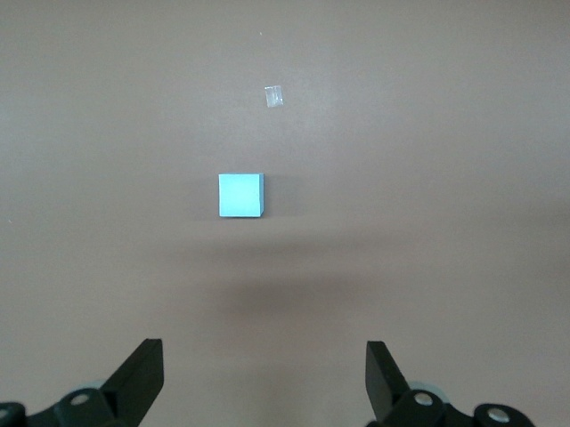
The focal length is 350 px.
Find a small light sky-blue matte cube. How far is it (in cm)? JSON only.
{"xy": [240, 189], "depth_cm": 48.8}
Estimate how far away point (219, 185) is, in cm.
48.9
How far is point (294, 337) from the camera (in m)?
0.582
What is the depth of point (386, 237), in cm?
55.2
